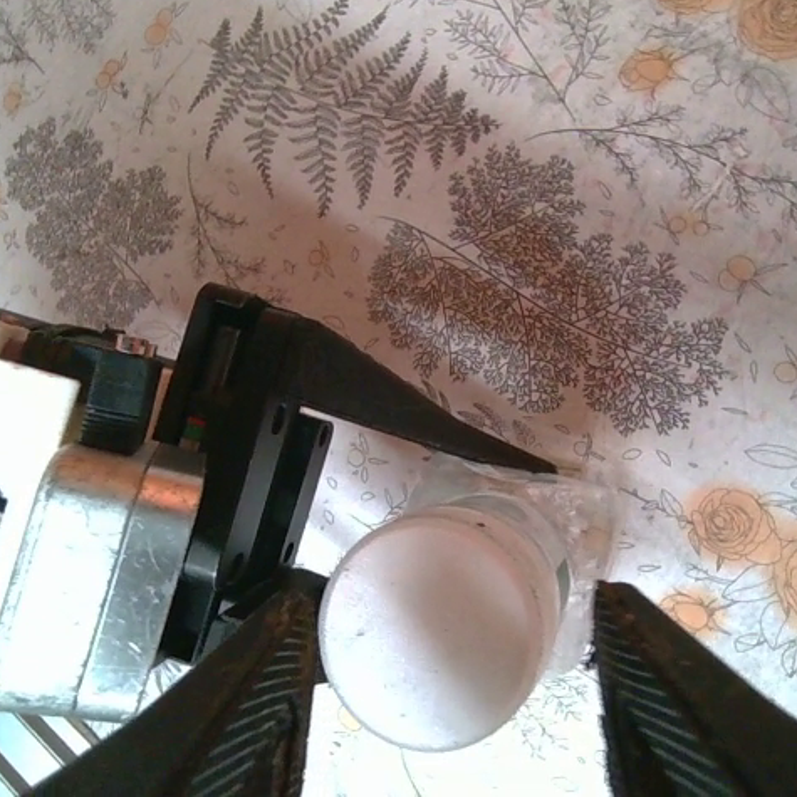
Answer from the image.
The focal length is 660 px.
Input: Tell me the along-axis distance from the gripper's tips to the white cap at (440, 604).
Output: 0.010 metres.
